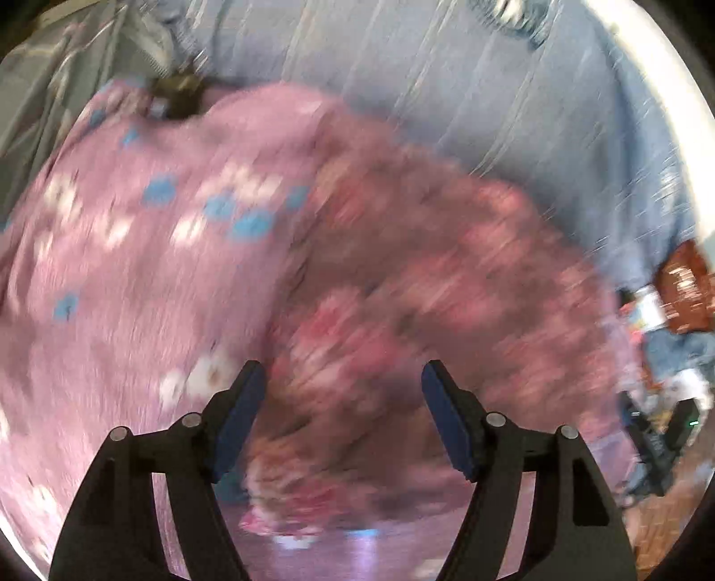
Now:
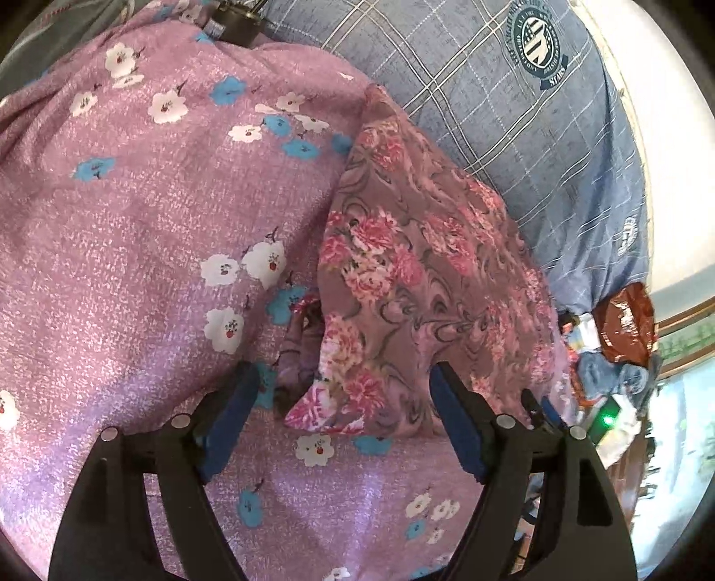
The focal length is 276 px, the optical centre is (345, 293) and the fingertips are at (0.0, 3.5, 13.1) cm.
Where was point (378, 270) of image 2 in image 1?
[322, 375]
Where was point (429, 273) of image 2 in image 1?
[415, 343]
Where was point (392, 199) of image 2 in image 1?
[343, 274]
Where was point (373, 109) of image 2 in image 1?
[327, 148]
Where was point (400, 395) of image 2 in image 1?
[367, 495]
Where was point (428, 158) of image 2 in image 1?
[413, 181]
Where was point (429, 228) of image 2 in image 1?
[407, 286]
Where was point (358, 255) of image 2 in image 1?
[296, 366]
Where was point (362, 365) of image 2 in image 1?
[308, 478]
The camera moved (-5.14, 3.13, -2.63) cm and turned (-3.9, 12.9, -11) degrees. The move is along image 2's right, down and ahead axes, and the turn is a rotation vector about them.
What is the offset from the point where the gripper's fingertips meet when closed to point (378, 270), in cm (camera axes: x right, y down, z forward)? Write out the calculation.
In image 1: (322, 375)
Lens distortion: small
Without the rotation = (322, 375) rotated by (3.9, -12.9, 11) degrees = (244, 346)
Parallax in x = 244 - 378 = -134 px
Pixels from centre = 244 - 345 = -101 px
Depth = (focal length * move right - pixels from centre * move ahead) / parallax = (276 * (-5.14) - (-101) * (-2.63)) / (-134) = (-1418.64 - 265.63) / (-134) = -1684.27 / (-134) = 12.6 cm
Right of the camera = (x - centre x) * depth / focal length = (378 - 345) * 12.6 / 276 = 1.5 cm
Down from the camera = (y - centre y) * depth / focal length = (270 - 293) * 12.6 / 276 = -1.1 cm
Offset = (right, down, depth) - fingertips = (1.5, -1.1, 12.6) - (0.0, 3.5, 13.1) = (1.5, -4.6, -0.5) cm
Between the fingers? no
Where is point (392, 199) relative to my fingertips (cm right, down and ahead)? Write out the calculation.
In image 1: (343, 274)
Lens distortion: small
Without the rotation = (343, 274) rotated by (3.9, -12.9, 11) degrees = (286, 248)
Parallax in x = 286 - 392 = -106 px
Pixels from centre = 286 - 345 = -59 px
Depth = (focal length * move right - pixels from centre * move ahead) / parallax = (276 * (-5.14) - (-59) * (-2.63)) / (-106) = (-1418.64 - 155.17) / (-106) = -1573.81 / (-106) = 14.8 cm
Right of the camera ~ 2.7 cm
Down from the camera ~ -5.3 cm
Offset = (right, down, depth) - fingertips = (2.7, -5.3, 14.8) - (0.0, 3.5, 13.1) = (2.7, -8.8, 1.7) cm
Between the fingers? no
